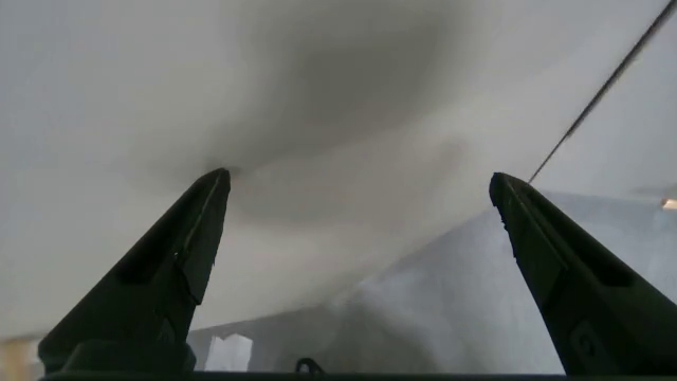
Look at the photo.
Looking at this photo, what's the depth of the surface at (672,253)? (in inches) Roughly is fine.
20 inches
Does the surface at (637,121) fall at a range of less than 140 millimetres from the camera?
no
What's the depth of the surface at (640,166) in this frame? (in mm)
385 millimetres
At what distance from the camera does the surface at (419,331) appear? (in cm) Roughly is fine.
66 centimetres
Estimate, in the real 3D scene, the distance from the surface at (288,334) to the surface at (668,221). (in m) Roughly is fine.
0.69 metres
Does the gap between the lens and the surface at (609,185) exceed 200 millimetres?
yes
